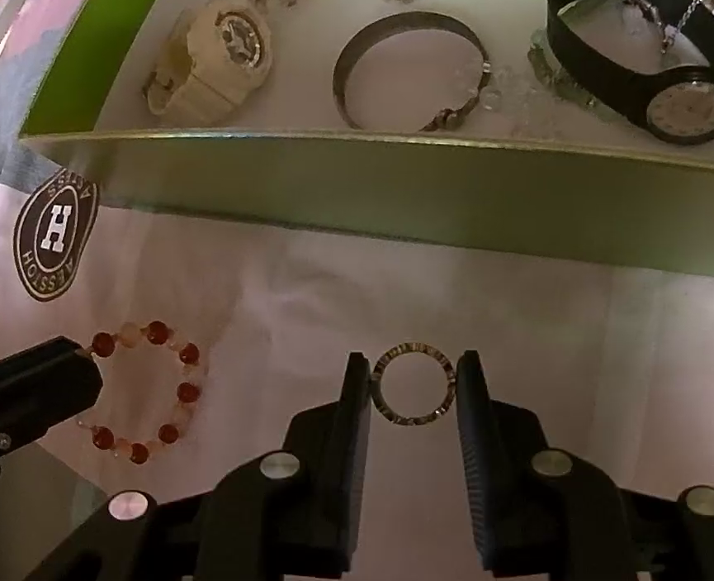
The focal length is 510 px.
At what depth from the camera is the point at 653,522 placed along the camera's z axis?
0.068m

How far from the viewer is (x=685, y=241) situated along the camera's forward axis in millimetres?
107

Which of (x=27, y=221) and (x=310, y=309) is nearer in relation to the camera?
(x=310, y=309)

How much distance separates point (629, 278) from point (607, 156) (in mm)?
72

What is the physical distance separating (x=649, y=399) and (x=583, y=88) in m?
0.099

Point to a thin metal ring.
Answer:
(413, 385)

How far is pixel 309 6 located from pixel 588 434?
0.215 m

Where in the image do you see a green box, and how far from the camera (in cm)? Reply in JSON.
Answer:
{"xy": [491, 215], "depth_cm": 12.6}

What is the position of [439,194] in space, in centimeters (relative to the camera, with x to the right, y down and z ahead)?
(2.0, -2.3, 12.0)

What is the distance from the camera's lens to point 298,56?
0.208 meters

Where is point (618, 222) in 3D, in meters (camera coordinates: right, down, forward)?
(0.061, -0.015, 0.108)

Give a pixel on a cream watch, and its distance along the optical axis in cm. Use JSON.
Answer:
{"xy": [214, 54], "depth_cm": 18.0}

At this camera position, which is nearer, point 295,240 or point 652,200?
point 652,200

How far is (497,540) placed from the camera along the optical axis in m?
0.070

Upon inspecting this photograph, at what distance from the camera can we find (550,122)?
0.155m

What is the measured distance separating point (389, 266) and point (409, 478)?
70 millimetres

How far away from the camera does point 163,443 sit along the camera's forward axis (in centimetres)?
19.1

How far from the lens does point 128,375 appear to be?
0.680 feet

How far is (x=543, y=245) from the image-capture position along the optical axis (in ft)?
0.458

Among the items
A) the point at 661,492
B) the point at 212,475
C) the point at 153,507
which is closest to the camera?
the point at 153,507

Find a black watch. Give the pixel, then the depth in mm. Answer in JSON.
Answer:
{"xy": [656, 56], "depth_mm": 143}

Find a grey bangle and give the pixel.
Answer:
(409, 65)
